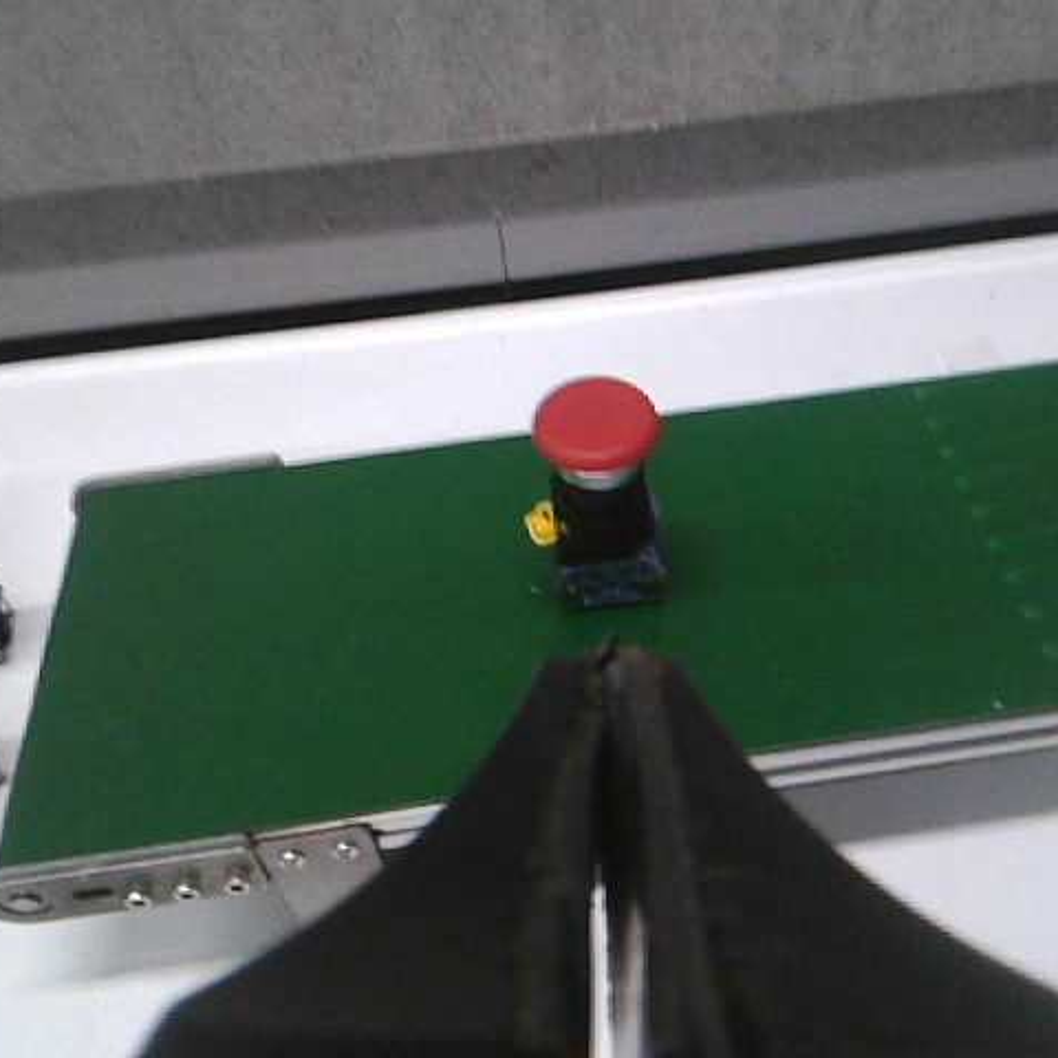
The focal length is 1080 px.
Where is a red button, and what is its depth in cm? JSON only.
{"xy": [594, 424], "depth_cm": 31.8}
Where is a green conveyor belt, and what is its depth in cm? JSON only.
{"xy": [300, 644], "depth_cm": 36.1}
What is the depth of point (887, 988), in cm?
6.2
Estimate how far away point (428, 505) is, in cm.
39.9
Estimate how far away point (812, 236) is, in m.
0.588
